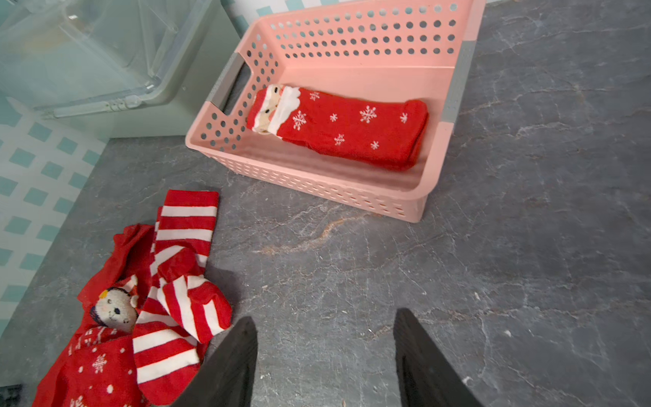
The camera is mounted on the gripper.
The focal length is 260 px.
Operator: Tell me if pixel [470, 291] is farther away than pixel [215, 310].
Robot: No
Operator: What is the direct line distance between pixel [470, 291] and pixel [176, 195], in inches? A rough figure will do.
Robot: 15
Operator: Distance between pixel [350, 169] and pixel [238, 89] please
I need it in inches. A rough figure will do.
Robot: 8
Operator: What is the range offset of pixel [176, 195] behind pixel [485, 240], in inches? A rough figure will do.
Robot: 5
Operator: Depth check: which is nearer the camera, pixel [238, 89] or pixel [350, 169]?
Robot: pixel [350, 169]
